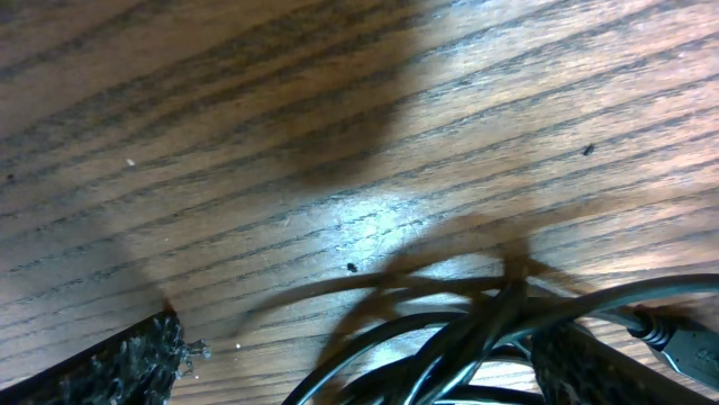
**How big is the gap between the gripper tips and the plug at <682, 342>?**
Around 97 mm

